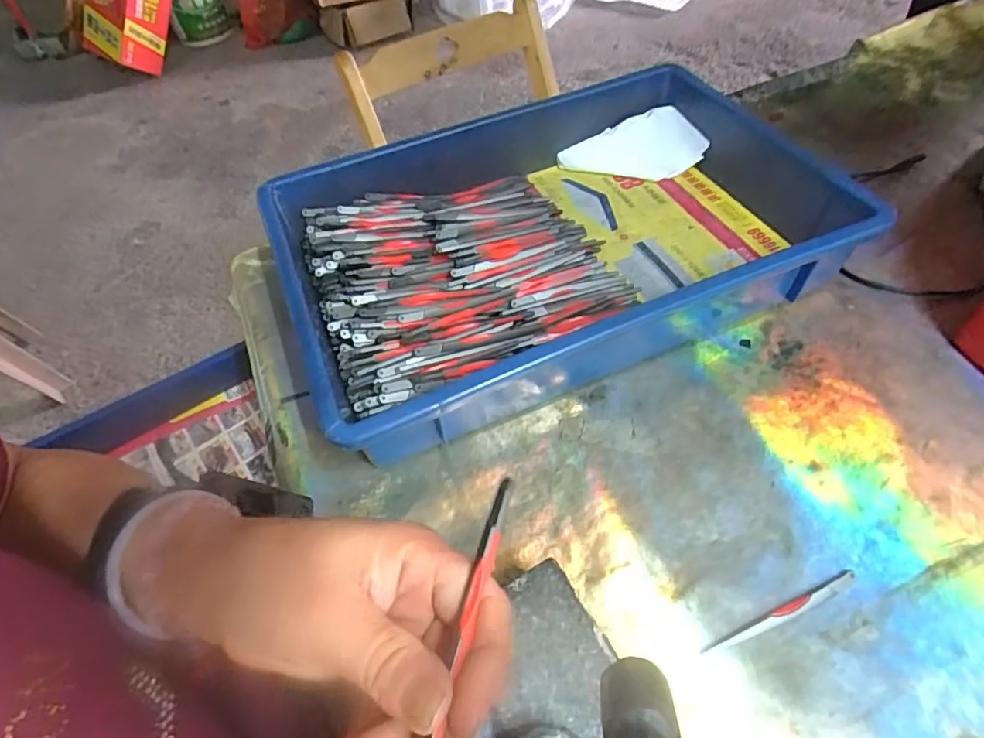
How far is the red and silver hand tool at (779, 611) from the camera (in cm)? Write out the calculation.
Opposite edges: (706, 654), (855, 575)
Physical span across the line of sight ≈ 9.5 cm
Span in pixels = √((855 − 706)² + (654 − 575)²) = 169 px
Focal length ≈ 530 px
Distance from the camera = focal length × physical span ÷ span in pixels = 530 × 9.5 ÷ 169 = 29.8 cm
